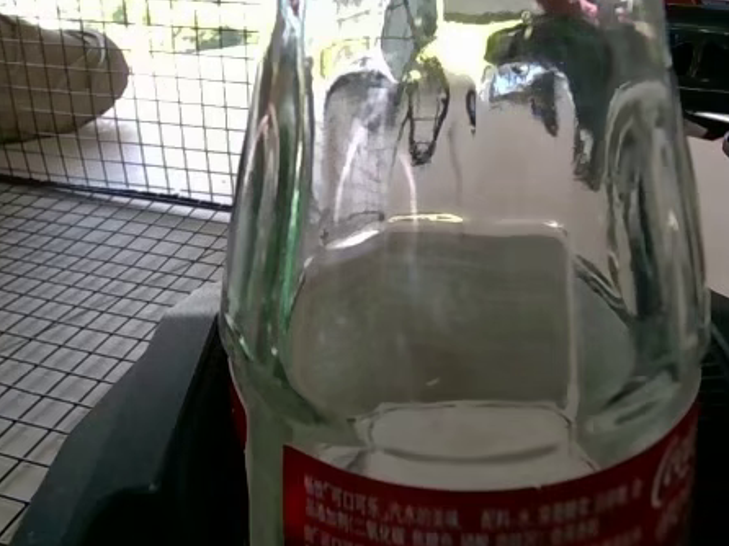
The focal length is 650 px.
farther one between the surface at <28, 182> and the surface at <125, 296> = the surface at <28, 182>
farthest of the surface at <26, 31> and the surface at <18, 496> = the surface at <26, 31>
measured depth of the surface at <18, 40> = 16.4 in
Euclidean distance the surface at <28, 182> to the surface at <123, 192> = 2.5 in
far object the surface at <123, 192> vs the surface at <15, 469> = the surface at <123, 192>
